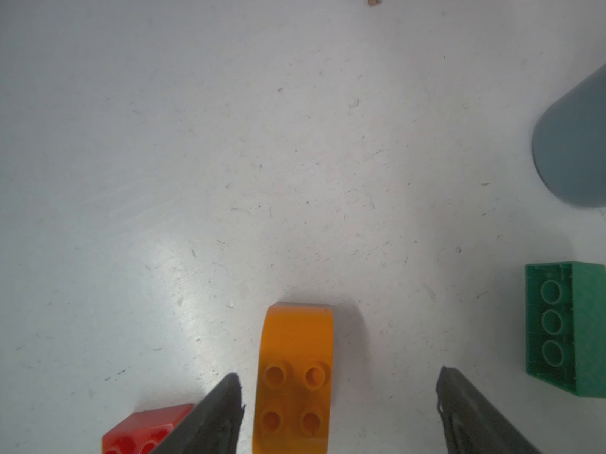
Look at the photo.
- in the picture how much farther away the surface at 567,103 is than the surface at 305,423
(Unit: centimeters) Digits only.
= 3
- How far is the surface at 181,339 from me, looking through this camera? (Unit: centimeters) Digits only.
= 14
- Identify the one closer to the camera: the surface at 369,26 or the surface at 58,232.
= surface at 58,232
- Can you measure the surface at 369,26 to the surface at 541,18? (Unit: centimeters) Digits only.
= 13
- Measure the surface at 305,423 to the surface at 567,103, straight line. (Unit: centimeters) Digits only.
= 21
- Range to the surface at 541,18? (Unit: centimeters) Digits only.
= 18
